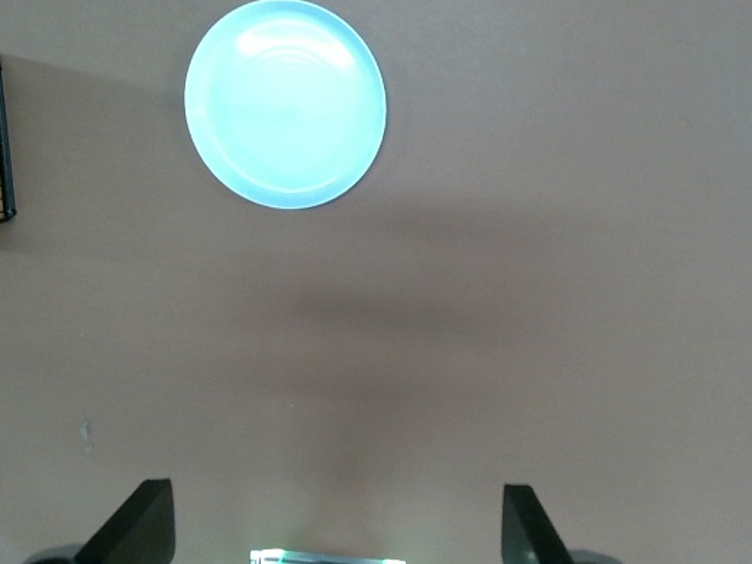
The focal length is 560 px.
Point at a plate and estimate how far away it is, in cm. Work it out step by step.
Pixel: (284, 96)
Edge pixels: (186, 103), (384, 103)
Apparent size = 384 - 186 = 198 px
True size ~ 18.6 cm
Depth = focal length * true size / apparent size = 560 * 18.6 / 198 = 52.6 cm
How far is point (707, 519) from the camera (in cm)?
69.0
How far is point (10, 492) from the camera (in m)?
0.681
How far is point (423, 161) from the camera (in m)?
0.549
